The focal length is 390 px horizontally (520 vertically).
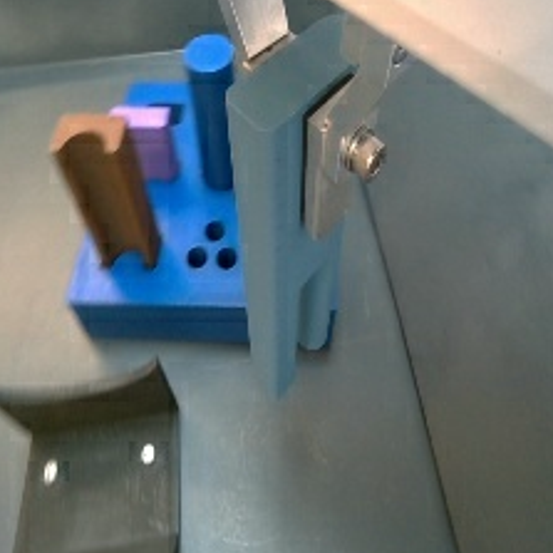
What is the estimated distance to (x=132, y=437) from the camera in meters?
0.32

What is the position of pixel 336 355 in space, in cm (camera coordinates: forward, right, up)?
(35.8, 5.5, -5.5)

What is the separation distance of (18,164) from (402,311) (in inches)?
18.12

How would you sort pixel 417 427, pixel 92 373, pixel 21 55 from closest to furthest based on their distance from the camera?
pixel 417 427
pixel 92 373
pixel 21 55

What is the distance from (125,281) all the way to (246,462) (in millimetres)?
154

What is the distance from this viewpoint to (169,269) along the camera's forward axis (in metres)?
0.34

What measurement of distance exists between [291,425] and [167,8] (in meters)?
0.46

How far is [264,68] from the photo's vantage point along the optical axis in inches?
4.89

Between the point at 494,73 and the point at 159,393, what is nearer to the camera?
the point at 494,73

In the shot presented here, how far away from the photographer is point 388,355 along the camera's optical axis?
14.08 inches

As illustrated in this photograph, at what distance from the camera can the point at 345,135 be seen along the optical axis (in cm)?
11.8

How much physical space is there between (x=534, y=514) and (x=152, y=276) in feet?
1.02

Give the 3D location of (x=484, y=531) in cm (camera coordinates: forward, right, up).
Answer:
(27.3, 14.7, -13.5)

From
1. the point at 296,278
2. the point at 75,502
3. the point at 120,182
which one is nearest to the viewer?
the point at 296,278

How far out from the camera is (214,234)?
1.211 feet

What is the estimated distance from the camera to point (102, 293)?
32.8 centimetres

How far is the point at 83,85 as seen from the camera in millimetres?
530

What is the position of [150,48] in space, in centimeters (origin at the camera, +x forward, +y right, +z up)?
(55.7, -18.4, 25.0)

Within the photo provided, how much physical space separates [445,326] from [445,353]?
18mm

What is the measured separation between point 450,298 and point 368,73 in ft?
0.86

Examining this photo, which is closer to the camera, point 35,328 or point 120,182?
point 120,182

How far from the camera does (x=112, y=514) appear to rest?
29.6 centimetres

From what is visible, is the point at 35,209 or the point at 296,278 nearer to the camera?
the point at 296,278
